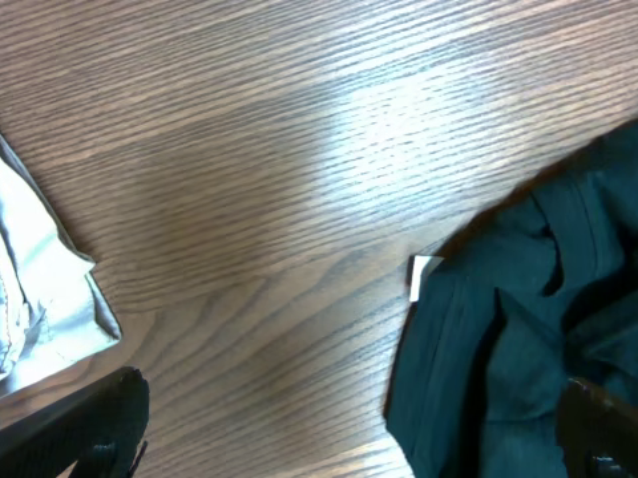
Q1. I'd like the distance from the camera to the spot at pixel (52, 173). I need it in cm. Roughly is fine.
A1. 24 cm

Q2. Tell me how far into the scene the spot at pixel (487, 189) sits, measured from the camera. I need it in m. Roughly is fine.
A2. 0.24 m

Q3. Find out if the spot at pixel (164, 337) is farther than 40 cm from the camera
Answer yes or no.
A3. no

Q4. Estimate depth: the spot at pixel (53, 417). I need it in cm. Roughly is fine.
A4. 7 cm

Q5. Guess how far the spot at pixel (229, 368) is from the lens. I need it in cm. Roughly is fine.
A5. 26 cm

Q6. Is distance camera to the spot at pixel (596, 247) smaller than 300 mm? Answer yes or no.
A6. yes

